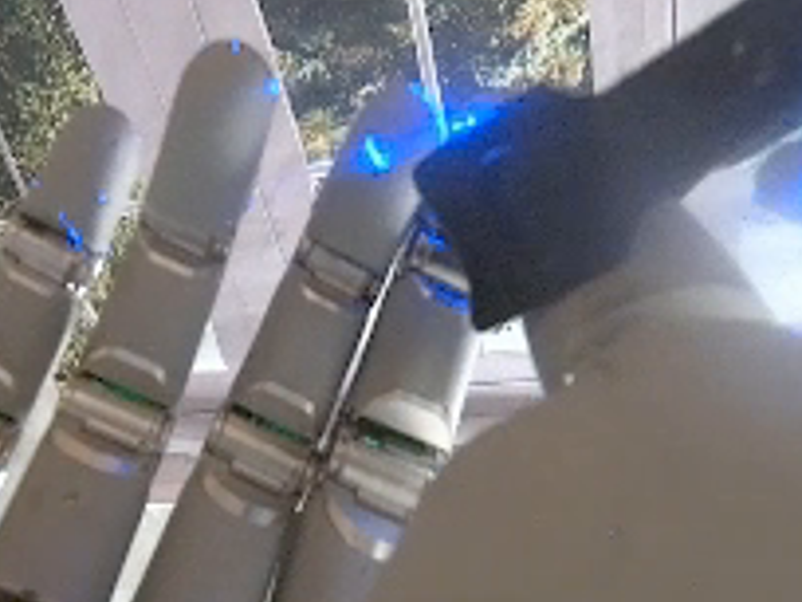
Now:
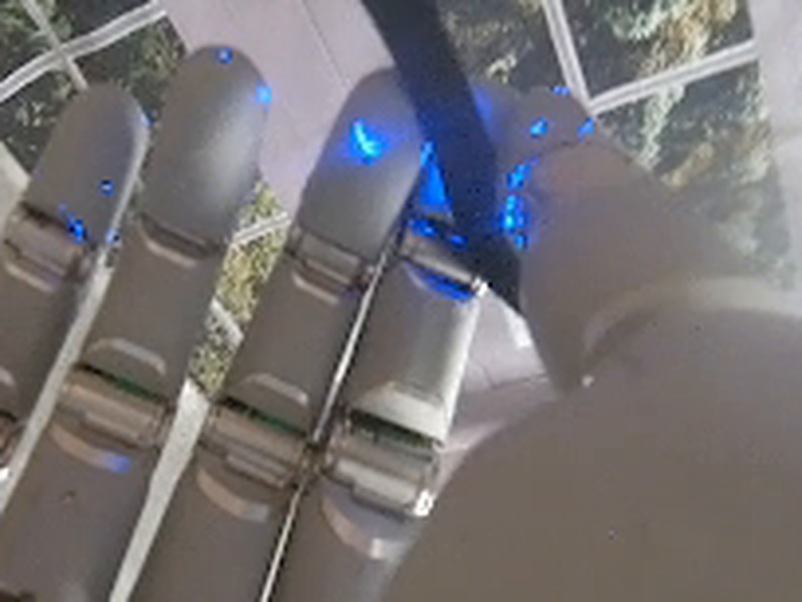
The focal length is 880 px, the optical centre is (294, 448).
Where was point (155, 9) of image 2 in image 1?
out of view
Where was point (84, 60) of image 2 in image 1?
out of view
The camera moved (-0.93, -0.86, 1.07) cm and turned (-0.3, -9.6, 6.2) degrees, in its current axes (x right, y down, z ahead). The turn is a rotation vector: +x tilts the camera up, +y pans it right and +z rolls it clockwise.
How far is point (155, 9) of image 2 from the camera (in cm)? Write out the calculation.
Same point in image 1: out of view, so can't triangulate
Depth ≈ 67.5 cm
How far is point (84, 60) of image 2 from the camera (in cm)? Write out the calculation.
Same point in image 1: out of view, so can't triangulate
Depth ≈ 72.6 cm
